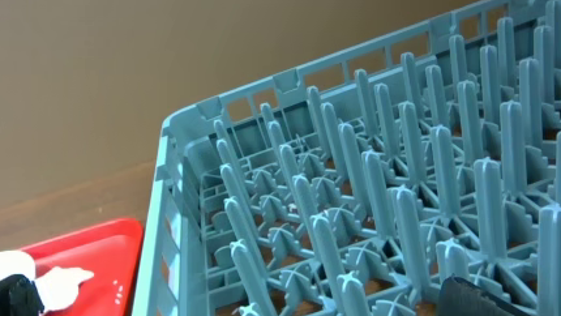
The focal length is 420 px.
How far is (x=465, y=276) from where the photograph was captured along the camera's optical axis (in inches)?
11.47

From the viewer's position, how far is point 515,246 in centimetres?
31.4

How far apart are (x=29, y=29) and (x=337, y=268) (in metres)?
0.502

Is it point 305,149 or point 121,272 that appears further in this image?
point 305,149

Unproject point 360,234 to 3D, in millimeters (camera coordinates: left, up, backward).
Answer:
(-64, -62, -356)

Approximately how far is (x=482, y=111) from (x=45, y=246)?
0.505 m

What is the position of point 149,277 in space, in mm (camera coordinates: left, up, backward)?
(77, -70, -242)

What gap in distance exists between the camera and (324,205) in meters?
0.409

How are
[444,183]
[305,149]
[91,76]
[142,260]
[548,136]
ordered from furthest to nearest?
[91,76], [305,149], [548,136], [444,183], [142,260]

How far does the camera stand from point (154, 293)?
0.238m

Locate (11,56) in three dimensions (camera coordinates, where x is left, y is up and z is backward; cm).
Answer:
(37.1, 13.9, -53.9)

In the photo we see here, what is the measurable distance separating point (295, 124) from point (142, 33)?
0.241 meters

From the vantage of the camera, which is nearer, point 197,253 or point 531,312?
point 531,312

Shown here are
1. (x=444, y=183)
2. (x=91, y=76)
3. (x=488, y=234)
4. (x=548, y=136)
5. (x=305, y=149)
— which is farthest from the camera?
(x=91, y=76)

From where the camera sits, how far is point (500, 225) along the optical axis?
0.287 meters

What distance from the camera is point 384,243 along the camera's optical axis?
0.339 m

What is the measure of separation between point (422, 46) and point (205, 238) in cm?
33.4

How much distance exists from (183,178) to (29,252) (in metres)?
0.223

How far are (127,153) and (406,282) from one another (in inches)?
18.33

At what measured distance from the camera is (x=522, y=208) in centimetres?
31.4

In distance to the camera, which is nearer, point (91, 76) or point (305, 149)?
point (305, 149)

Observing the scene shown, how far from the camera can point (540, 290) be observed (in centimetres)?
25.4

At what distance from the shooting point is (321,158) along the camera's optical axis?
0.471 m
